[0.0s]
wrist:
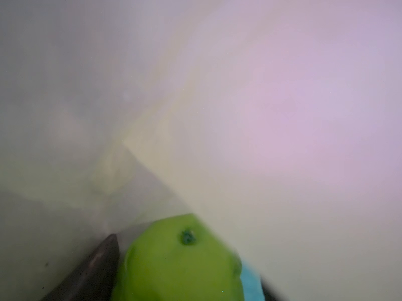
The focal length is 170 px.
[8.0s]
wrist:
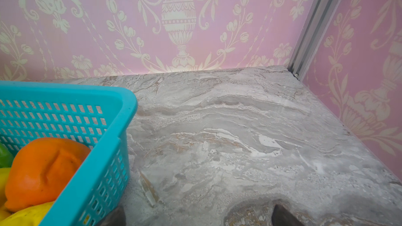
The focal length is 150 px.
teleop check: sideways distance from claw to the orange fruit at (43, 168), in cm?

13.9 centimetres left.

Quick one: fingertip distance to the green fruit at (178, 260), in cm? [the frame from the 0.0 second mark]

2.6 centimetres.

